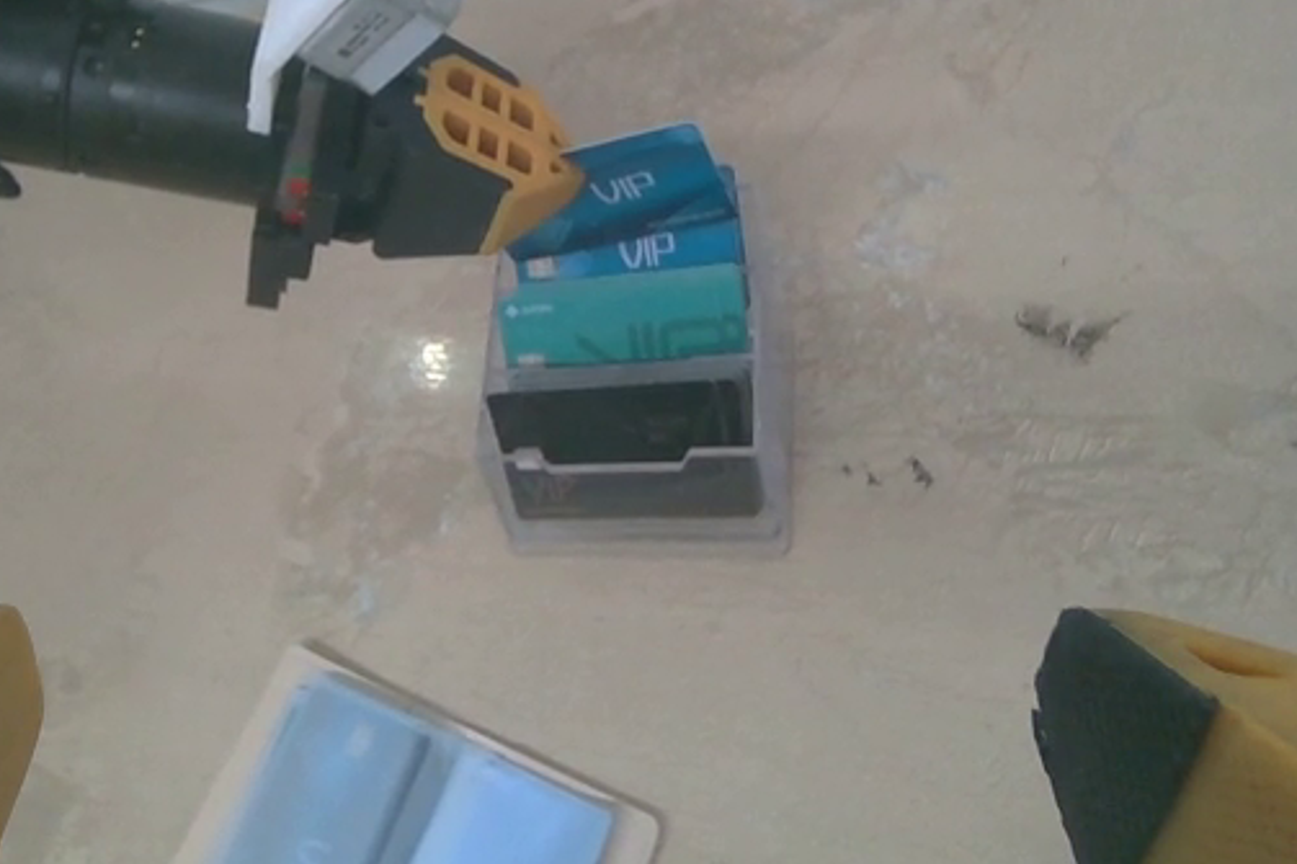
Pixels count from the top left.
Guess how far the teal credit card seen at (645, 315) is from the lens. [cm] about 37 cm
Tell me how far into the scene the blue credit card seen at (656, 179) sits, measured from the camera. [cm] about 36 cm
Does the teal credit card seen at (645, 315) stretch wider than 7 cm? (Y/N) N
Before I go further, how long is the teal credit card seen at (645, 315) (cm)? about 9 cm
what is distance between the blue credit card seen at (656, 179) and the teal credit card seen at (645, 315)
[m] about 0.05 m
